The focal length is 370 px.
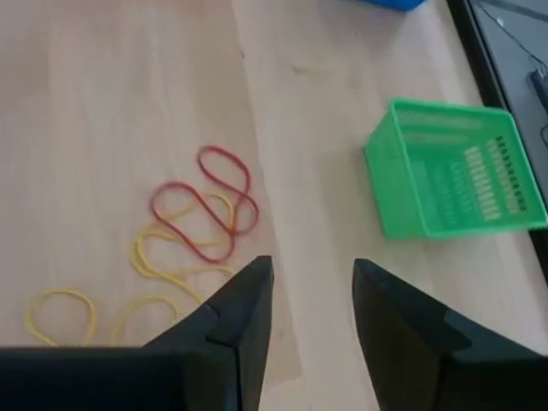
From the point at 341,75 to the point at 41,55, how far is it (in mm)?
245

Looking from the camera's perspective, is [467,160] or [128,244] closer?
[128,244]

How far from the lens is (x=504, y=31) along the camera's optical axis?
7.487 ft

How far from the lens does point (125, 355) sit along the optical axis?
0.114ft

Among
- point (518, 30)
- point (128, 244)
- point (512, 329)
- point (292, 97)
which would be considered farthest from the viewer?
point (518, 30)

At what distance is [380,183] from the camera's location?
1.018ft

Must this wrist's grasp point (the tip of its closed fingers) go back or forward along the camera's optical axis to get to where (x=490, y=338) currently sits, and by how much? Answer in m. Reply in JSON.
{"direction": "back", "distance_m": 0.047}

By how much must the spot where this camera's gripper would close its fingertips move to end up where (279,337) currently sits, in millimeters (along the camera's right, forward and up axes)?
(-9, 142, -71)

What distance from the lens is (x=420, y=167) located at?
0.36 meters

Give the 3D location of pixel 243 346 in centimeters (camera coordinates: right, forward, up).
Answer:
(-0.5, 6.0, -2.3)

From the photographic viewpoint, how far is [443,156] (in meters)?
0.37

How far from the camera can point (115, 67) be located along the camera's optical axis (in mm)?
264

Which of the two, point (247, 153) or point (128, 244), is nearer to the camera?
point (128, 244)

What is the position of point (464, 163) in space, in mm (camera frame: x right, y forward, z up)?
(196, 376, 43)

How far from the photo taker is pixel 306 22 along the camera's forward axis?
355 mm

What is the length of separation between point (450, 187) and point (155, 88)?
0.29 metres

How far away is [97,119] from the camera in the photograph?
0.25m

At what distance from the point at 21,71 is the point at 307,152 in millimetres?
207

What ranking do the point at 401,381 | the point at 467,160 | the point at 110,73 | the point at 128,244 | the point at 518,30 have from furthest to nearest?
1. the point at 518,30
2. the point at 467,160
3. the point at 110,73
4. the point at 128,244
5. the point at 401,381

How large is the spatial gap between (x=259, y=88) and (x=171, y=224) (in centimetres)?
13.8

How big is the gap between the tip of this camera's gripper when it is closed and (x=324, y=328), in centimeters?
17.5

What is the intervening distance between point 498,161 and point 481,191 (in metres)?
0.03

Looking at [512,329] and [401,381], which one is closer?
[401,381]

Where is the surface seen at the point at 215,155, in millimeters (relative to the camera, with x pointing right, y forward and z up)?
(-43, 274, 37)

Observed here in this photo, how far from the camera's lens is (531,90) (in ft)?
7.14

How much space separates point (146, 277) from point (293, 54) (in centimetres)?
23.2

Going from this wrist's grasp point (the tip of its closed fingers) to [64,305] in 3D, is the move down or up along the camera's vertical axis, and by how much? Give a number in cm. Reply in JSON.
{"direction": "down", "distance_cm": 3.7}
